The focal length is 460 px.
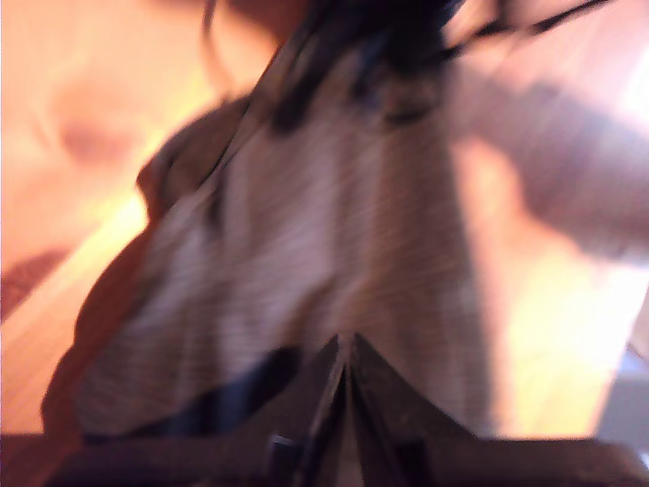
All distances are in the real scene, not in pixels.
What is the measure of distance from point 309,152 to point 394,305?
85mm

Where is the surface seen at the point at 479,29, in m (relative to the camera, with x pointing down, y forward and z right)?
(-0.137, 0.282, 0.088)

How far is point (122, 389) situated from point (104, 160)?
0.087 m

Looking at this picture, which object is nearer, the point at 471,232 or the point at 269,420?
the point at 269,420

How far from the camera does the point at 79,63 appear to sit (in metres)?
0.181

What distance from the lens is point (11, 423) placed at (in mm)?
153

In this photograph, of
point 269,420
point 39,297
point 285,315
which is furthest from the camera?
point 285,315

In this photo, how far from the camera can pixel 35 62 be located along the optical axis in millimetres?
174

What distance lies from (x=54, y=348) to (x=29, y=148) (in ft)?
0.240

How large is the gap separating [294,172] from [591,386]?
0.231 m

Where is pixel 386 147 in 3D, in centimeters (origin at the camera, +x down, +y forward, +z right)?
(-5.5, 23.8, 2.6)

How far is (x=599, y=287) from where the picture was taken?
0.305 metres

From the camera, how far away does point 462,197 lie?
0.259 meters

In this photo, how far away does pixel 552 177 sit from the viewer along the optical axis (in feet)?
0.975

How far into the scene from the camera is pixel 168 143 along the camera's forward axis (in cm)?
19.1

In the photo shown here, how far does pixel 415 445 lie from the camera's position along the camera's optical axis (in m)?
0.062

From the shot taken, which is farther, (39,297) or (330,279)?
(330,279)

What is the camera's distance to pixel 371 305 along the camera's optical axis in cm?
21.9

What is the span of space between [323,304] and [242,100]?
0.100m

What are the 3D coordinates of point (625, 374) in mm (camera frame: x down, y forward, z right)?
(82, 308, 193)

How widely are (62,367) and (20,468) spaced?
0.034m

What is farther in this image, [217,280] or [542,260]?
[542,260]

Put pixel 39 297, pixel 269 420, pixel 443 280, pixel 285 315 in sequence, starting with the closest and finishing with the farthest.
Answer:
pixel 269 420 → pixel 39 297 → pixel 285 315 → pixel 443 280
